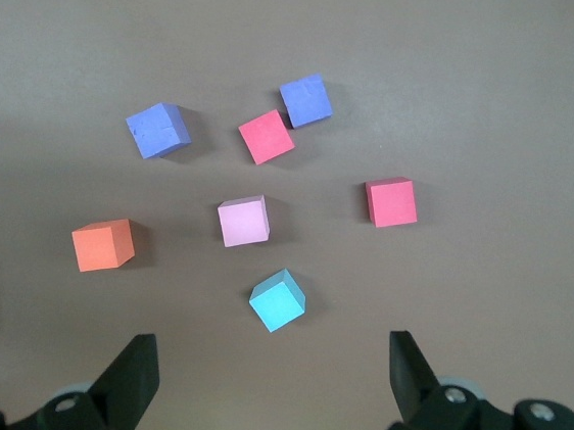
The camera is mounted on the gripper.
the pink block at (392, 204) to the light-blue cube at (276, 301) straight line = 22.3 cm
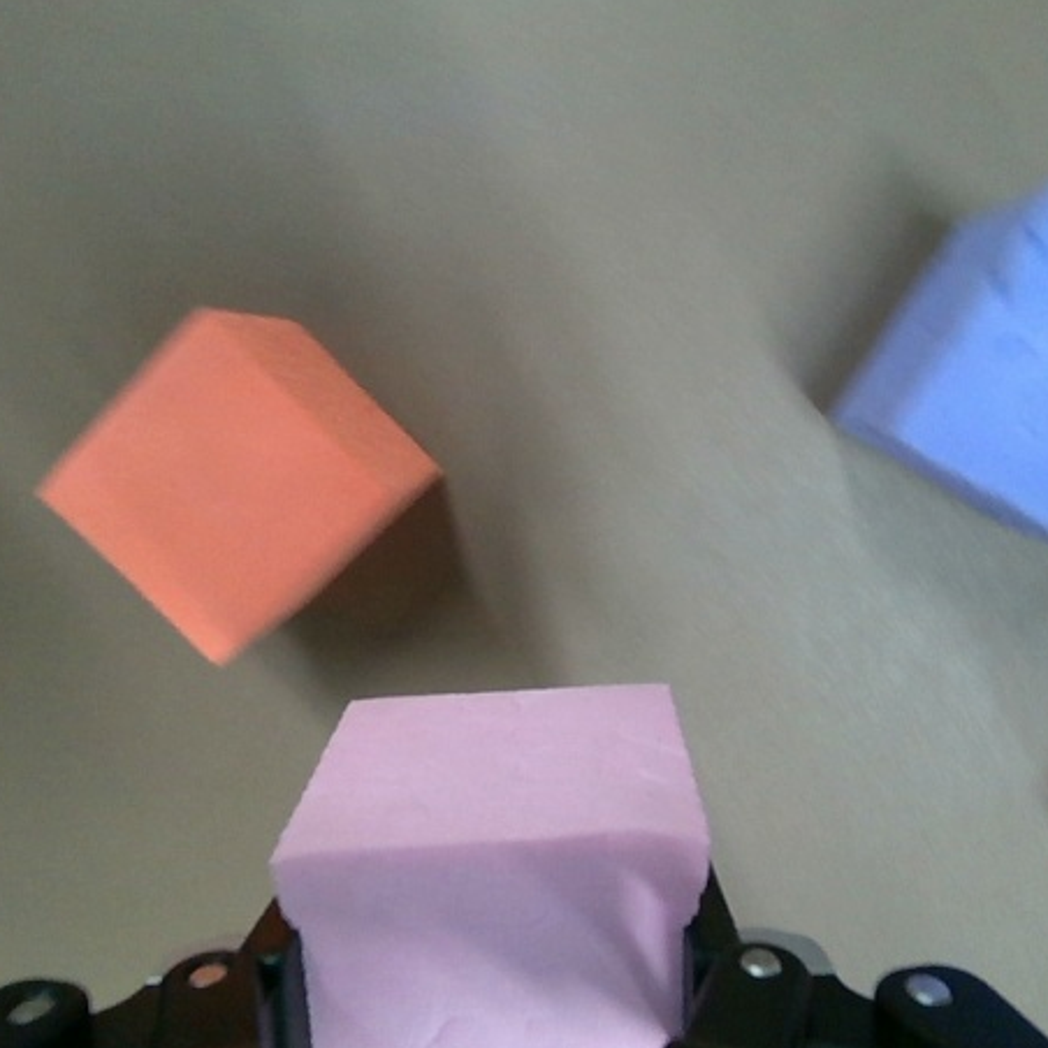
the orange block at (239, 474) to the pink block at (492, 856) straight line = 11.8 cm
